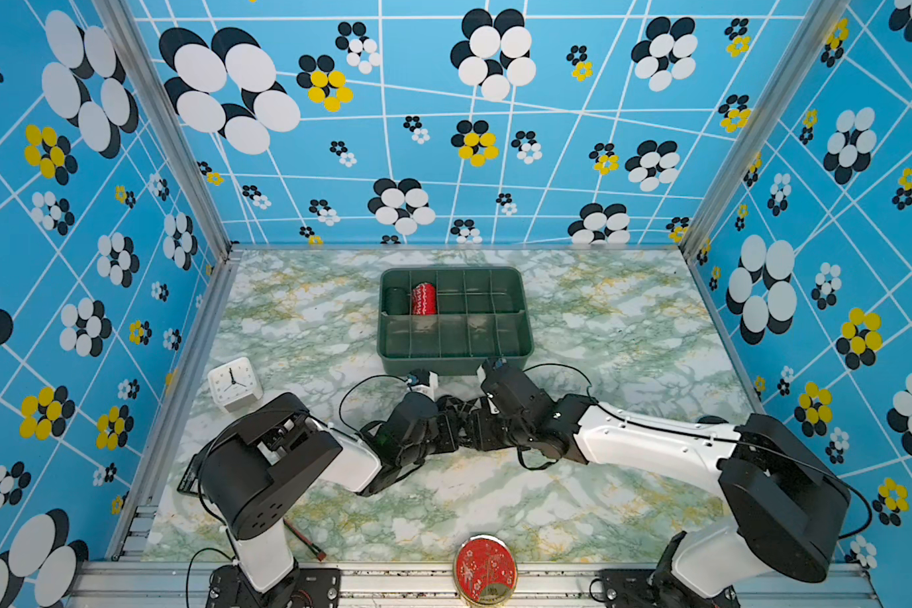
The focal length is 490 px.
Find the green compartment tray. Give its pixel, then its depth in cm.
(422, 314), 103.1 cm
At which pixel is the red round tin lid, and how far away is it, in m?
(487, 571), 0.740 m
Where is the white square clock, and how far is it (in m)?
(232, 383), 0.957 m
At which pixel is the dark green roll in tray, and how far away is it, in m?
(397, 299), 1.049 m
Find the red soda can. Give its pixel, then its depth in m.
(426, 299), 1.049 m
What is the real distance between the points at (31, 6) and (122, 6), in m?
0.17
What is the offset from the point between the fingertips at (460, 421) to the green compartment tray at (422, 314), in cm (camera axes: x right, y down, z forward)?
-7.2, -19.7, 10.8
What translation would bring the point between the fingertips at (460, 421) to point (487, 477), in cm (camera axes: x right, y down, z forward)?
4.5, 8.5, -5.3
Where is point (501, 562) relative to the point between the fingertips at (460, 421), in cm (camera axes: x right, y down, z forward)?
5.0, 16.9, -17.6
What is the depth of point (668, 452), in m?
0.51
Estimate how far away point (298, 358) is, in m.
1.03
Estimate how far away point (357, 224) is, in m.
1.22
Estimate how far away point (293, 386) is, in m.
0.99
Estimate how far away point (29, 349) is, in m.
0.68
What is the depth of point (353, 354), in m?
1.03
